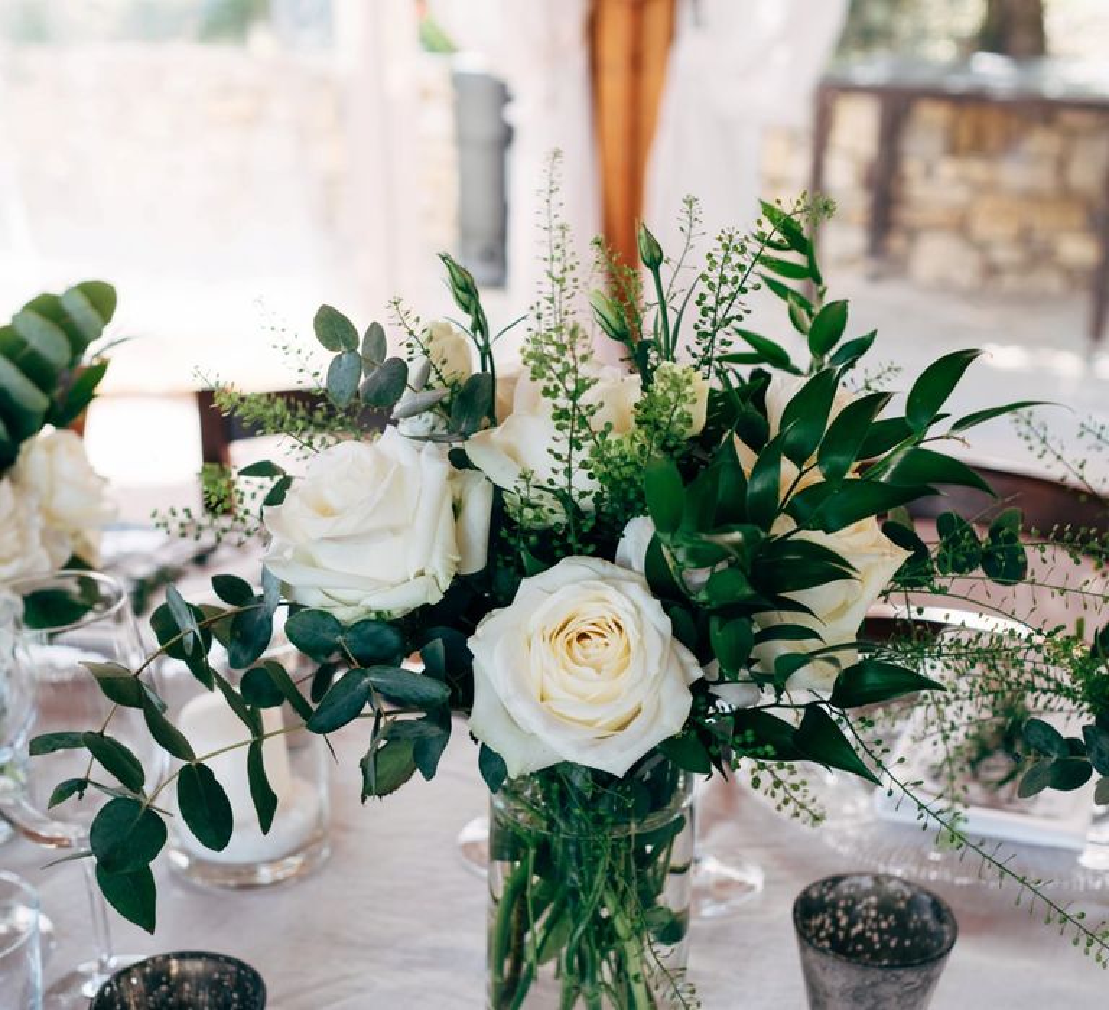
From the camera's viewpoint, the farther of the clear glass vase and the glass votive holder located at [283, 776] is the glass votive holder.
Along its longest axis, the eucalyptus leaf located at [205, 807] measures 1.6 in.
Taking depth into account, the white rose located at [579, 670] and the clear glass vase located at [591, 888] are 5.4 in apart.
